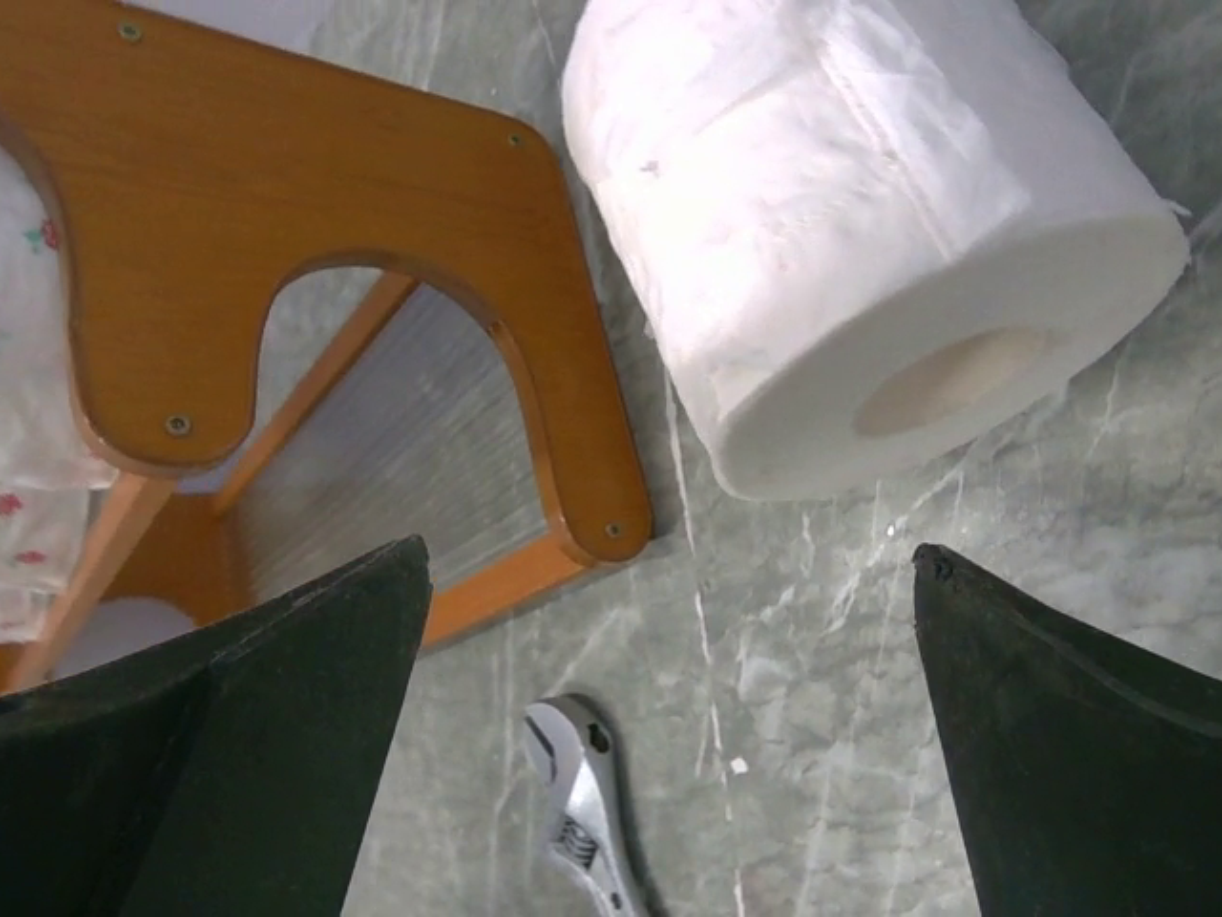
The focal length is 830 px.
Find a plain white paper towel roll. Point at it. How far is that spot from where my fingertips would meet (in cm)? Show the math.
Where the fingertips would meet: pixel (664, 559), depth ≈ 14.9 cm
Plain white paper towel roll: pixel (898, 239), depth ≈ 13.0 cm
Forward = object depth − fingertip depth = 13.0 − 14.9 = -1.9 cm
Right of the fingertips ≈ 3.7 cm
Down from the fingertips ≈ -5.2 cm
Distance = √(forward² + right² + down²) = √((-1.9)² + 3.7² + (-5.2)²) = 6.7 cm
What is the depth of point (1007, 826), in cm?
10.3
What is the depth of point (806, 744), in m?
0.27
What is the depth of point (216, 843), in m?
0.09
